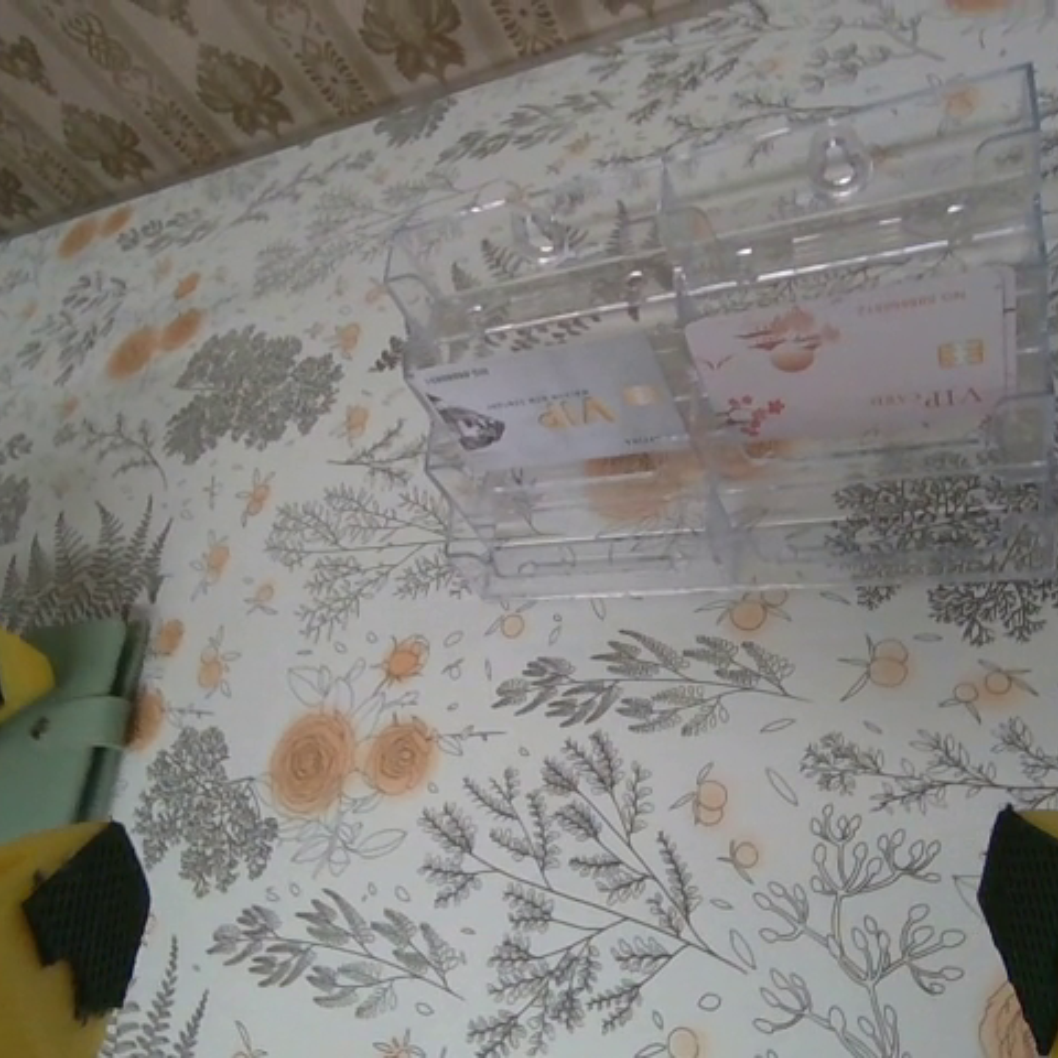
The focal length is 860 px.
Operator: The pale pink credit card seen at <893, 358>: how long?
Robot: approx. 0.087 meters
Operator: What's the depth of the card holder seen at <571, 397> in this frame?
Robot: approx. 0.292 meters
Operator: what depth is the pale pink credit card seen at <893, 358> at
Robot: approx. 0.250 meters
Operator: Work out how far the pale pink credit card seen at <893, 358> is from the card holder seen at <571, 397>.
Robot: approx. 0.102 meters
